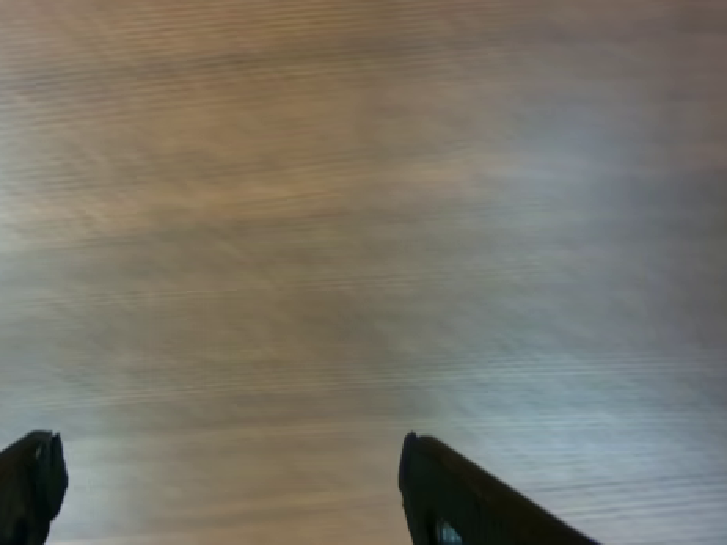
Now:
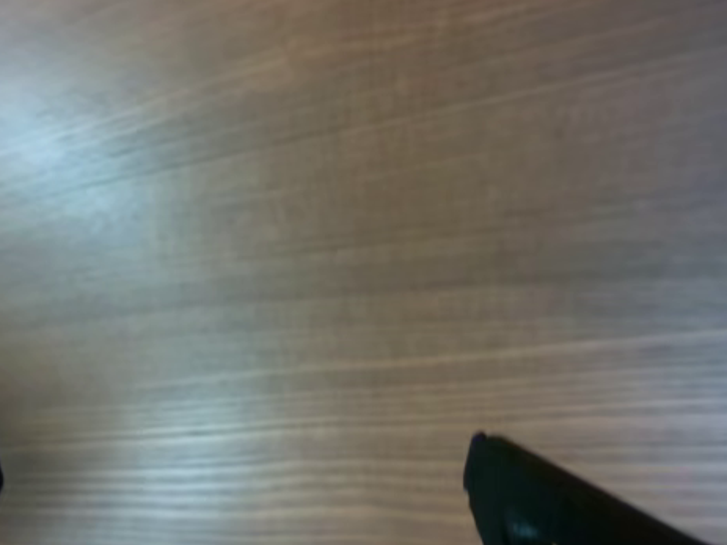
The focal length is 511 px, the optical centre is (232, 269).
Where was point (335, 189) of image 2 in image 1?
[484, 306]
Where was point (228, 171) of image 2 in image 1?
[372, 274]
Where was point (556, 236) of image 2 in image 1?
[669, 367]
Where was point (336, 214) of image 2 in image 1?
[480, 331]
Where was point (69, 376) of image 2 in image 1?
[105, 501]
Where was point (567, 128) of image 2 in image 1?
[694, 275]
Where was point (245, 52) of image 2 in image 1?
[417, 151]
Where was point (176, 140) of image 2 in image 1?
[316, 231]
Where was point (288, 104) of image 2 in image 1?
[452, 213]
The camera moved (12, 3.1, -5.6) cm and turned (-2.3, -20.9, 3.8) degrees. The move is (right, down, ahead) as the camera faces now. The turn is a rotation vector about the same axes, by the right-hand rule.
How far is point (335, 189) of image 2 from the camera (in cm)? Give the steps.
Match in image 1: (484, 306)
Lens distortion: small
With the camera's turn undone = (484, 306) rotated by (2.3, 20.9, -3.8) degrees = (784, 264)
Parallax in x = 784 - 335 = 449 px
Pixels from centre = 784 - 232 = 552 px
Depth = (focal length * move right - pixels from centre * move ahead) / parallax = (511 * 12 - 552 * (-5.6)) / 449 = (6132 - (-3091.2)) / 449 = 9223.2 / 449 = 20.5 cm
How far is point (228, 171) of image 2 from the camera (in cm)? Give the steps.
Match in image 1: (372, 274)
Lens distortion: small
With the camera's turn undone = (372, 274) rotated by (2.3, 20.9, -3.8) degrees = (606, 234)
Parallax in x = 606 - 228 = 378 px
Pixels from centre = 606 - 232 = 374 px
Depth = (focal length * move right - pixels from centre * move ahead) / parallax = (511 * 12 - 374 * (-5.6)) / 378 = (6132 - (-2094.4)) / 378 = 8226.4 / 378 = 21.8 cm
